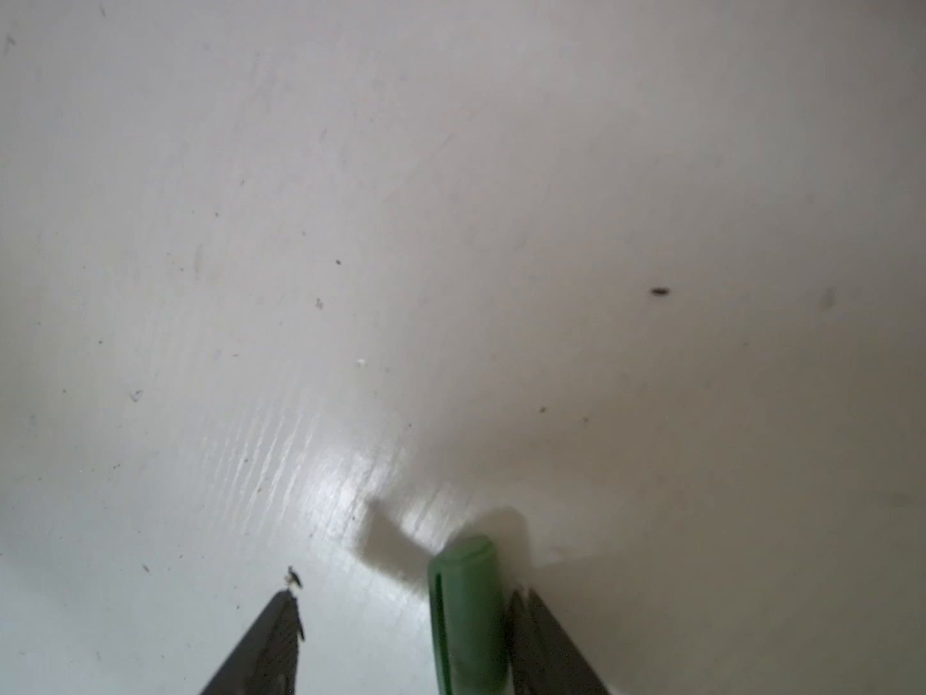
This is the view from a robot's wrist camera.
With depth held fixed, what translation aligns the gripper with the green pen? Answer: 1.4 centimetres to the right; 0.8 centimetres up.
From the camera, how far is the green pen? Answer: 9.4 centimetres.
